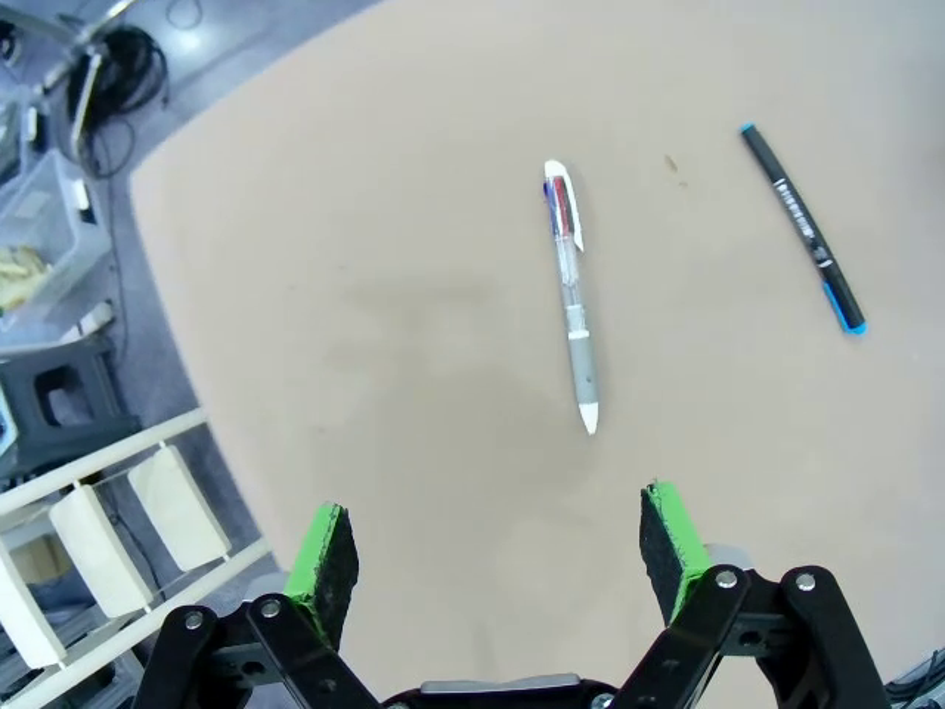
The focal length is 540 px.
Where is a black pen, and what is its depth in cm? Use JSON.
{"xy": [806, 229], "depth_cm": 24.3}
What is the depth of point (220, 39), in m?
1.186
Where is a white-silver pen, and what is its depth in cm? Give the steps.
Position in the image: (572, 305)
Edges: (555, 161), (596, 429)
Size in pixels = sqrt((596 - 555)**2 + (429 - 161)**2) = 271 px
True size ~ 14.2 cm
Distance = focal length * true size / size in pixels = 540 * 14.2 / 271 = 28.3 cm
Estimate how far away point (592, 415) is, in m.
0.273
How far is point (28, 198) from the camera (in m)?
1.231
